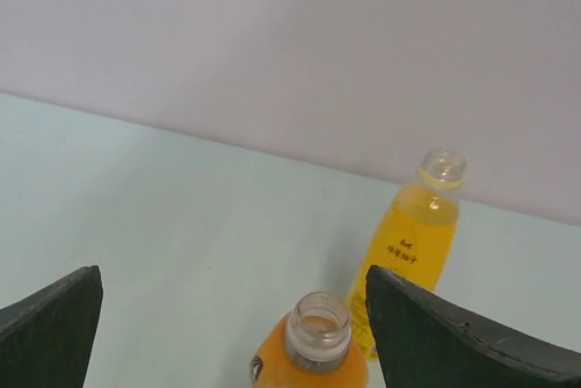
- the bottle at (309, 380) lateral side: Right.
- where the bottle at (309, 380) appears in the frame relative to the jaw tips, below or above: Below.
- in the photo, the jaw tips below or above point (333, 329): Above.
